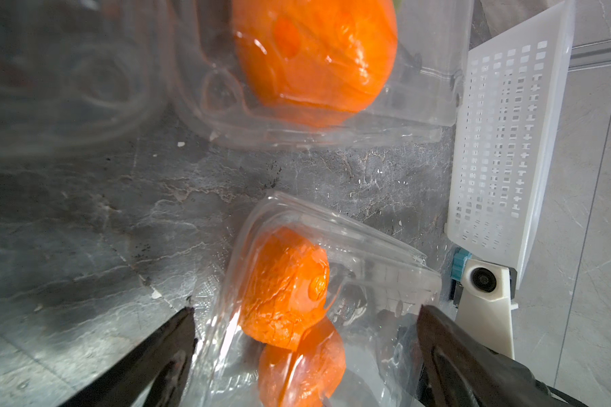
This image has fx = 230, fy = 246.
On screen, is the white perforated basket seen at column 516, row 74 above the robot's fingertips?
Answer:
Yes.
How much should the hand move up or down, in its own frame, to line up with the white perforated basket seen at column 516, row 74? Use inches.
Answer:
Move 3.4 in up.
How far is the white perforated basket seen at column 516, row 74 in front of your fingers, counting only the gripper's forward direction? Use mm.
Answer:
244 mm in the pointing direction.
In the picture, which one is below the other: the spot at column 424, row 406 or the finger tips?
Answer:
The spot at column 424, row 406 appears below the finger tips in the picture.
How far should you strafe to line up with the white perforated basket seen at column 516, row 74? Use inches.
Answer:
About 9.9 in to the right.
